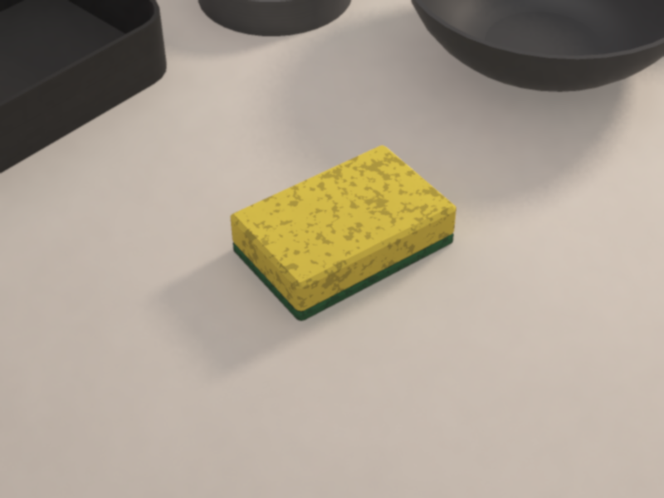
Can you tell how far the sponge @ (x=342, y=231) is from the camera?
The depth is 522 mm.
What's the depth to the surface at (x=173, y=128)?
617 mm from the camera.
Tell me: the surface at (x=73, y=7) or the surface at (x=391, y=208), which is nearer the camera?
It looks like the surface at (x=391, y=208) is nearer.
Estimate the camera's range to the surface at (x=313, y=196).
Roughly 540 mm.
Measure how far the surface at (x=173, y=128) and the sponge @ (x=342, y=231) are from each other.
Roughly 143 mm in a straight line.
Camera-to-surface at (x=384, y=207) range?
The surface at (x=384, y=207) sits about 534 mm away.
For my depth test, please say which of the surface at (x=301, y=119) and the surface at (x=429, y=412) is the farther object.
The more distant is the surface at (x=301, y=119).
